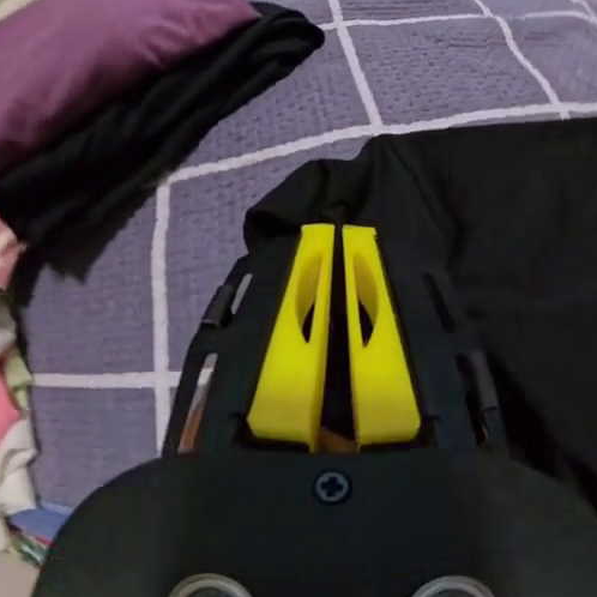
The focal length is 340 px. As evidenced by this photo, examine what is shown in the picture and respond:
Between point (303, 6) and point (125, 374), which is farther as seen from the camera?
point (303, 6)

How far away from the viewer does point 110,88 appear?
0.18m

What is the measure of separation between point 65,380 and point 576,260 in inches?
15.44

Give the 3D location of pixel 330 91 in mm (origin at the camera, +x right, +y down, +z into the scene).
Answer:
(25, -176, 252)

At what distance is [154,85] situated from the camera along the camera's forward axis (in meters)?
0.20

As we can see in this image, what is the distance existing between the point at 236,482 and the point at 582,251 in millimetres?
257

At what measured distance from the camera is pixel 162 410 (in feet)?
0.70

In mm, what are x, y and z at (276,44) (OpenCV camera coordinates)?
(-25, -216, 237)

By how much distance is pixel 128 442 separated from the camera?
214 millimetres

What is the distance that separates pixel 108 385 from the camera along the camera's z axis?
0.23 meters

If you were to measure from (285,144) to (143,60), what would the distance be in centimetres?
12.6

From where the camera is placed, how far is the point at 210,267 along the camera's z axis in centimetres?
23.3

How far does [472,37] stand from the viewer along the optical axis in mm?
246

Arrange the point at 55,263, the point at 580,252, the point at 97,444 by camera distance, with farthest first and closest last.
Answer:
the point at 55,263
the point at 97,444
the point at 580,252

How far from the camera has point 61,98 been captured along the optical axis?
15.8cm

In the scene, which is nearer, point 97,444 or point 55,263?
point 97,444

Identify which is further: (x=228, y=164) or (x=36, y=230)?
(x=228, y=164)

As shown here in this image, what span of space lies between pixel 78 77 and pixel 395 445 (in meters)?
0.25

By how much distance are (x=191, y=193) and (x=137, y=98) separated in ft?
0.27

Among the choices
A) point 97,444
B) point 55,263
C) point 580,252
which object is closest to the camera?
point 580,252

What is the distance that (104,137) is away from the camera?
0.19m

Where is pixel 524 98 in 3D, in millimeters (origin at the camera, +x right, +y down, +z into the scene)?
(205, -172, 222)

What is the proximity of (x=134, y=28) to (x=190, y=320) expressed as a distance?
0.21 metres
